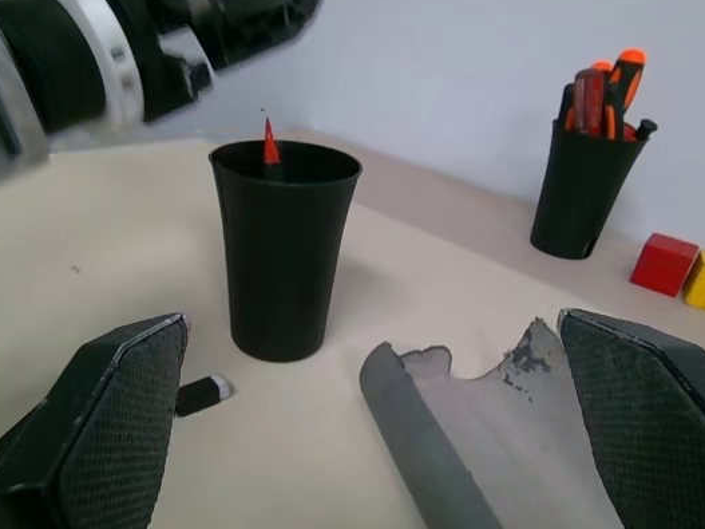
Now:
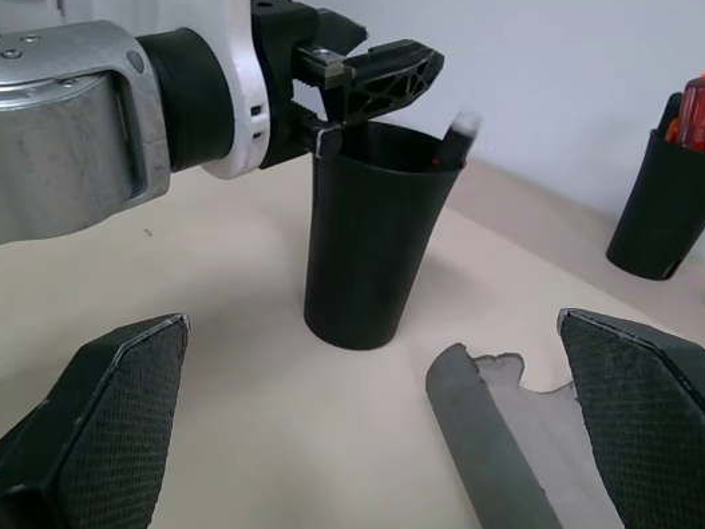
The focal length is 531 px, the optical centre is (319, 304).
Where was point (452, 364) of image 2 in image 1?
[381, 363]
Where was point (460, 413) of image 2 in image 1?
[390, 409]
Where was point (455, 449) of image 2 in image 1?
[390, 445]
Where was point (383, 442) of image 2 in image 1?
[320, 448]
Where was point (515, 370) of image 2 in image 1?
[443, 361]
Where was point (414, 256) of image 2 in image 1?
[328, 263]
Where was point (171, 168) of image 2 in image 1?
moved
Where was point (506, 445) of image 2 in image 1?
[433, 434]
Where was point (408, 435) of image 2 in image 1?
[345, 438]
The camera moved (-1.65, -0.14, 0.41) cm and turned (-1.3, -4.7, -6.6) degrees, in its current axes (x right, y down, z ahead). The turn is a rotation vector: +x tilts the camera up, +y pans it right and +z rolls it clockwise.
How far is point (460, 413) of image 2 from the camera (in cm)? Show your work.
Same point in image 1: (390, 409)
Lens distortion: small
Corrected for the turn = (390, 409) rotated by (1.3, 4.7, 6.6) degrees = (422, 408)
Shift in x = 422 − 460 = -38 px
Pixels from centre = 422 − 319 = 103 px
Depth = (focal length × move right − pixels from centre × move ahead) ÷ shift = (531 × (-1.65) − 103 × 0.41) ÷ (-38) = (-876.15 − 42.23) ÷ (-38) = -918.38 ÷ (-38) = 24.2 cm
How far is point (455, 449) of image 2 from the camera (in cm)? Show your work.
Same point in image 1: (390, 445)
Lens distortion: small
Corrected for the turn = (390, 445) rotated by (1.3, 4.7, 6.6) degrees = (418, 444)
Shift in x = 418 − 455 = -37 px
Pixels from centre = 418 − 319 = 99 px
Depth = (focal length × move right − pixels from centre × move ahead) ÷ shift = (531 × (-1.65) − 99 × 0.41) ÷ (-37) = (-876.15 − 40.59) ÷ (-37) = -916.74 ÷ (-37) = 24.8 cm
